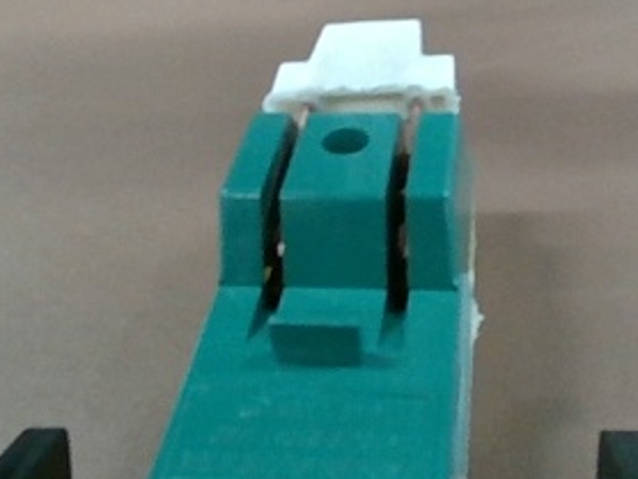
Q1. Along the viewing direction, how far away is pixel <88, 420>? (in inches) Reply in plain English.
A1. In this image, the depth of pixel <88, 420> is roughly 7.3 in.

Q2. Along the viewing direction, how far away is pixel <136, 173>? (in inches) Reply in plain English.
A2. In this image, the depth of pixel <136, 173> is roughly 9.9 in.

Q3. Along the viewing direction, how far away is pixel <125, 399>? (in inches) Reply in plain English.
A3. In this image, the depth of pixel <125, 399> is roughly 7.4 in.

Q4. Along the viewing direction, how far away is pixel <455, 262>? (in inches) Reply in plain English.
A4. In this image, the depth of pixel <455, 262> is roughly 6.1 in.

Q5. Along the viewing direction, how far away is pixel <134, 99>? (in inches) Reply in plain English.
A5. In this image, the depth of pixel <134, 99> is roughly 11.2 in.

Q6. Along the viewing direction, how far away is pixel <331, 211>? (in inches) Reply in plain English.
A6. In this image, the depth of pixel <331, 211> is roughly 6.0 in.

